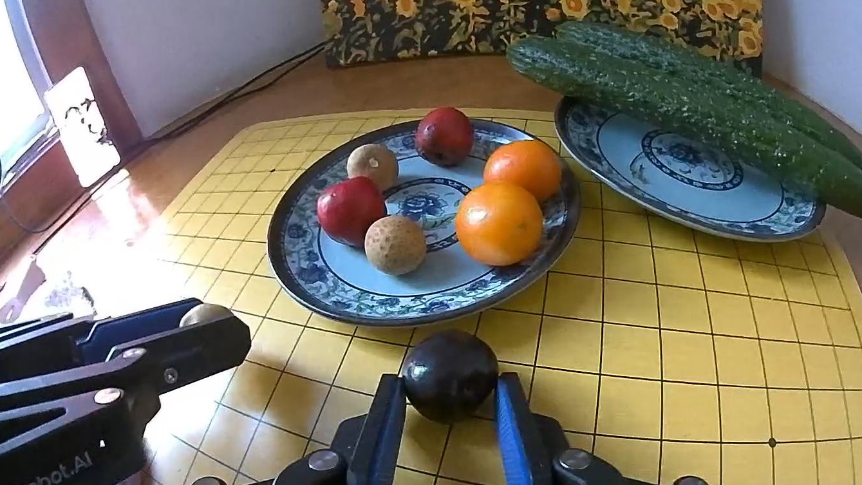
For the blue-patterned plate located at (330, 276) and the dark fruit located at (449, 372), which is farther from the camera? the blue-patterned plate
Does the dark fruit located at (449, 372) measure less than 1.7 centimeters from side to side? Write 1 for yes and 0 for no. 0
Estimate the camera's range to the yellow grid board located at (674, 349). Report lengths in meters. ~0.130 meters
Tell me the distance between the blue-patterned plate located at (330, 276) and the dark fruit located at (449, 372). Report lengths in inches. ~3.2 inches
